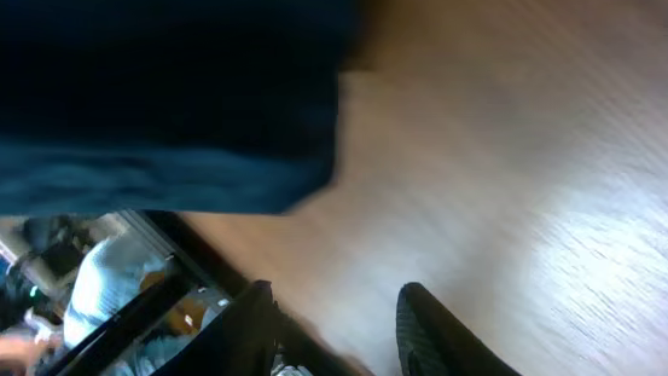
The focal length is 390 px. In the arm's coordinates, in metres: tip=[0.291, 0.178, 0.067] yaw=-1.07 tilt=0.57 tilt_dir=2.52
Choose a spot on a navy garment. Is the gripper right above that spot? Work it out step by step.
Navy garment: pixel (109, 13)
Spot straight below the gripper: (440, 138)
Error right in the image ~ -0.080 m
Error up in the image ~ 0.052 m
Image right, in the arm's axes = (cos(yaw), sin(yaw)) = (cos(-1.07), sin(-1.07)) = (0.480, -0.877)
Image up, in the arm's axes = (-sin(yaw), cos(yaw)) = (0.877, 0.480)
Move = error right * image right + error up * image up = -0.080 * (0.480, -0.877) + 0.052 * (0.877, 0.480) = (0.007, 0.095) m
New position = tip + move = (0.291, 0.178) + (0.007, 0.095) = (0.298, 0.273) m
Length of the move = sqrt(0.007**2 + 0.095**2) = 0.095 m
Lined up (within 0.02 m)? 0.095 >= 0.02, so no
